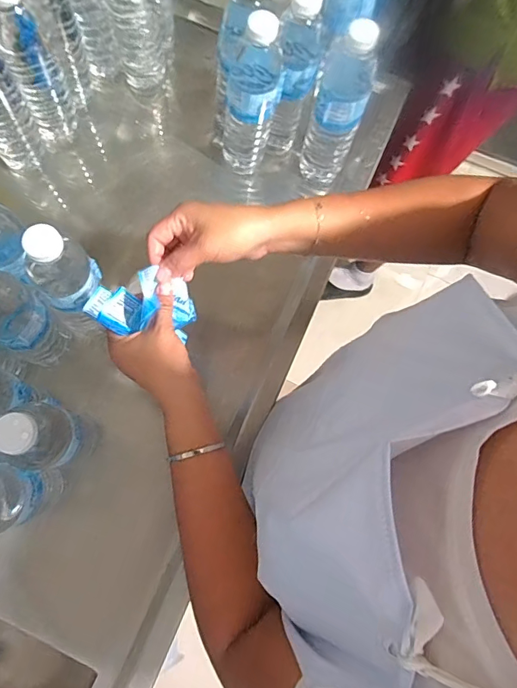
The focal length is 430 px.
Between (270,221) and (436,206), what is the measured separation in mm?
152

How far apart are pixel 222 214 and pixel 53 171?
375 millimetres

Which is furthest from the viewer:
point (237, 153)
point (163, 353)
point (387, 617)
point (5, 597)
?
point (237, 153)

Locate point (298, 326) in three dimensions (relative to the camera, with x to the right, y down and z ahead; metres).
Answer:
(0.061, -0.029, 0.714)

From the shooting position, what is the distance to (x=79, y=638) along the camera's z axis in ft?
1.412

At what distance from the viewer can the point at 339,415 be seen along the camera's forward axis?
12.52 inches

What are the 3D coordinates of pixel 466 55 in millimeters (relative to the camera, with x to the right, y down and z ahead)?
(338, -478, 756)

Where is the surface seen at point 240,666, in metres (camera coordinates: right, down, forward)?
(-0.015, 0.241, 0.316)

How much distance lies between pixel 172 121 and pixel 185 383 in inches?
17.77

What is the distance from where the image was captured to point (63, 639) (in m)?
0.431

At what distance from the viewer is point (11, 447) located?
305mm

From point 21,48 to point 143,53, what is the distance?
0.604 ft

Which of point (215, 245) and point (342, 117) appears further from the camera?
point (342, 117)

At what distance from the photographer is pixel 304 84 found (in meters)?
0.533

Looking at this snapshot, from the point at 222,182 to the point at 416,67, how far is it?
0.445 meters

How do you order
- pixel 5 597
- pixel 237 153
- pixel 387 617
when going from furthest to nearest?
pixel 237 153 → pixel 5 597 → pixel 387 617

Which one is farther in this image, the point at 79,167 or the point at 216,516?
the point at 79,167

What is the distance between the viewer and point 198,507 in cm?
37.7

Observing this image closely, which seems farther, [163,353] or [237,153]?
[237,153]

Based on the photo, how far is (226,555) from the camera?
14.10 inches

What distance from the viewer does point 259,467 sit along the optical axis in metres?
0.384

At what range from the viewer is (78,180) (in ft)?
2.094

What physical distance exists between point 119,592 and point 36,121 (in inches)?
23.27
